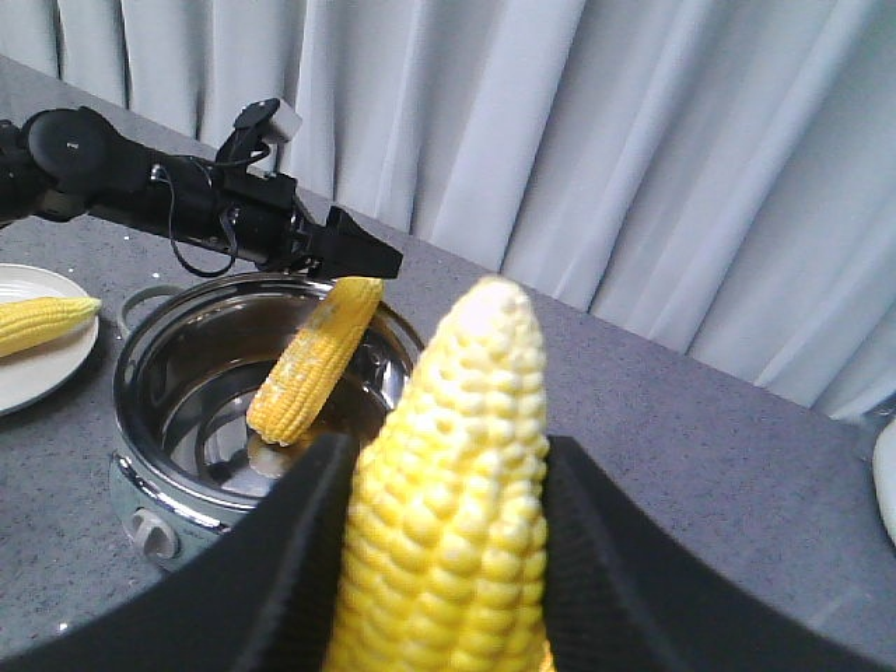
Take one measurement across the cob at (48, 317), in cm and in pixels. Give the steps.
True size: about 3.9 cm
Edge pixels: (45, 298), (52, 339)
Size in the image = sqrt((52 - 45)^2 + (339 - 298)^2) = 42 px
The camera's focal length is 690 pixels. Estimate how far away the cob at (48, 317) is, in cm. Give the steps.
Depth = focal length * true size / size in the image = 690 * 3.9 / 42 = 64.1 cm
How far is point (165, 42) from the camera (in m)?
0.910
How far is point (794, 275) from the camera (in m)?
0.749
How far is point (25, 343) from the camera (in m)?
0.636
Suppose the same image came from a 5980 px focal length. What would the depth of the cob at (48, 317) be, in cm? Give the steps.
Depth = focal length * true size / size in the image = 5980 * 3.9 / 42 = 555.3 cm
